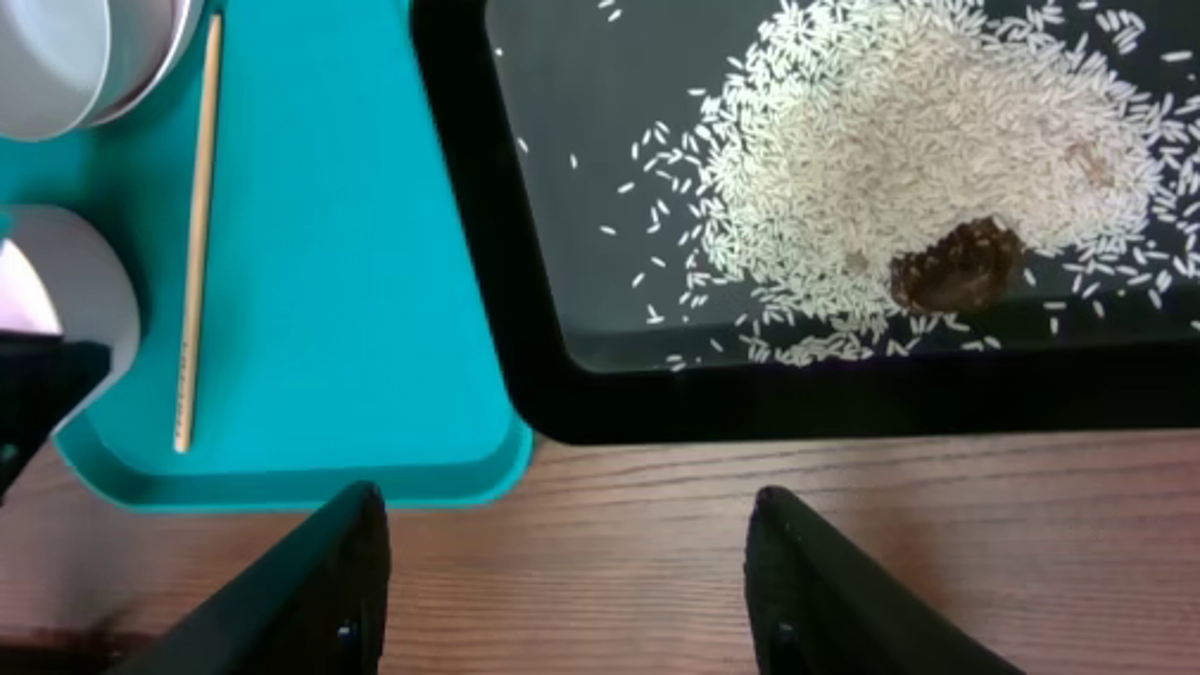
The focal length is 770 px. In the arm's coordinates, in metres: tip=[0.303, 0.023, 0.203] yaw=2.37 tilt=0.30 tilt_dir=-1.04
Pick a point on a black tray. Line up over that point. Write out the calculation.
Black tray: at (1137, 381)
Going straight down, the gripper lands at: (730, 154)
Error right in the picture ≈ 0.141 m
Error up in the picture ≈ -0.064 m
Picture right, in the arm's axes = (cos(yaw), sin(yaw)) = (cos(2.37), sin(2.37)) = (-0.717, 0.697)
Picture up, in the arm's axes = (-sin(yaw), cos(yaw)) = (-0.697, -0.717)
Move = error right × picture right + error up × picture up = 0.141 × (-0.717, 0.697) + (-0.064) × (-0.697, -0.717) = (-0.056, 0.144) m
New position = tip + move = (0.303, 0.023) + (-0.056, 0.144) = (0.247, 0.167) m
Length of the move = √((-0.056)² + 0.144²) = 0.155 m
Lined up to begin with (within 0.02 m)? 0.155 ≥ 0.02, so no
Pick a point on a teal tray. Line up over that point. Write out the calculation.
Teal tray: at (350, 379)
Going straight down, the gripper lands at: (730, 154)
Error right in the picture ≈ -0.171 m
Error up in the picture ≈ -0.124 m
Picture right, in the arm's axes = (cos(yaw), sin(yaw)) = (cos(2.37), sin(2.37)) = (-0.717, 0.697)
Picture up, in the arm's axes = (-sin(yaw), cos(yaw)) = (-0.697, -0.717)
Move = error right × picture right + error up × picture up = -0.171 × (-0.717, 0.697) + (-0.124) × (-0.697, -0.717) = (0.209, -0.030) m
New position = tip + move = (0.303, 0.023) + (0.209, -0.030) = (0.512, -0.007) m
Length of the move = √(0.209² + (-0.030)²) = 0.211 m
Lined up to begin with (within 0.02 m)? 0.211 ≥ 0.02, so no
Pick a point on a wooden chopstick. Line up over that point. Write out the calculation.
Wooden chopstick: at (215, 36)
Going straight down, the gripper lands at: (730, 154)
Error right in the picture ≈ -0.219 m
Error up in the picture ≈ 0.036 m
Picture right, in the arm's axes = (cos(yaw), sin(yaw)) = (cos(2.37), sin(2.37)) = (-0.717, 0.697)
Picture up, in the arm's axes = (-sin(yaw), cos(yaw)) = (-0.697, -0.717)
Move = error right × picture right + error up × picture up = -0.219 × (-0.717, 0.697) + 0.036 × (-0.697, -0.717) = (0.132, -0.178) m
New position = tip + move = (0.303, 0.023) + (0.132, -0.178) = (0.435, -0.155) m
Length of the move = √(0.132² + (-0.178)²) = 0.222 m
Lined up to begin with (within 0.02 m)? 0.222 ≥ 0.02, so no
